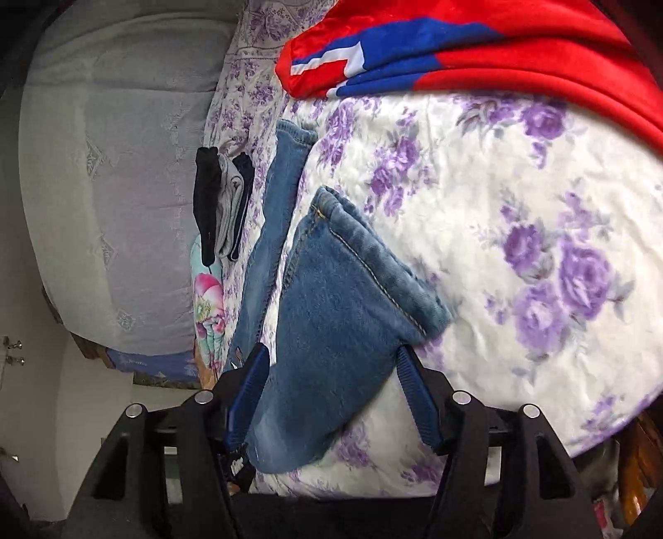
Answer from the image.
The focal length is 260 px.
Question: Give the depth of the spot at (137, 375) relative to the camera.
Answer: Estimated at 160.5 cm.

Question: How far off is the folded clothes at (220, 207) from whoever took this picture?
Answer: Depth: 54.3 cm.

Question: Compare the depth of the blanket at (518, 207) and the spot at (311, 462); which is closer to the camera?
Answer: The blanket at (518, 207), by the look of it.

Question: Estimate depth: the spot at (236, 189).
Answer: It's roughly 53.6 cm from the lens.

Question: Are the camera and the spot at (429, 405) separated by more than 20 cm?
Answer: no

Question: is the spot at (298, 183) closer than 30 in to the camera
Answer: yes

